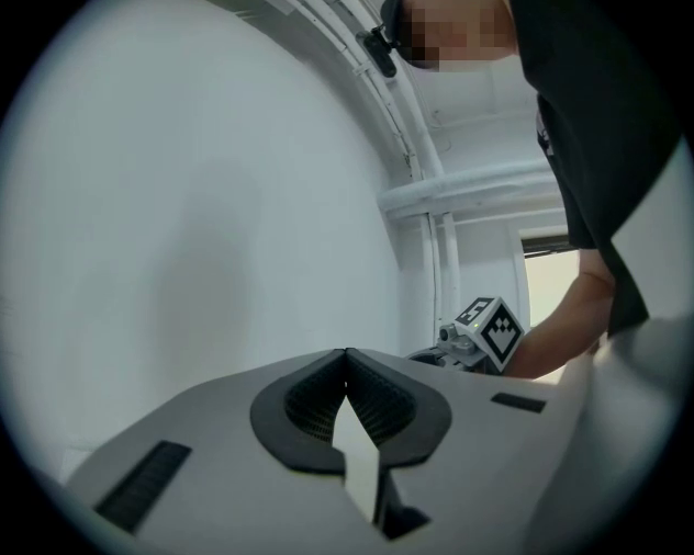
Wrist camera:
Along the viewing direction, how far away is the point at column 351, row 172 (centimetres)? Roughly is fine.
~100 centimetres
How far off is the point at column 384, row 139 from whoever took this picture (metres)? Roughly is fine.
~1.75 metres
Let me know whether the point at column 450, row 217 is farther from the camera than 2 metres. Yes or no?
no
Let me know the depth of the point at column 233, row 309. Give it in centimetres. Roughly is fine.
~39 centimetres
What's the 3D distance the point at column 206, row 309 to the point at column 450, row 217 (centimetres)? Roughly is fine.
~170 centimetres
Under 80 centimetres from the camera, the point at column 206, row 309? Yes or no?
yes
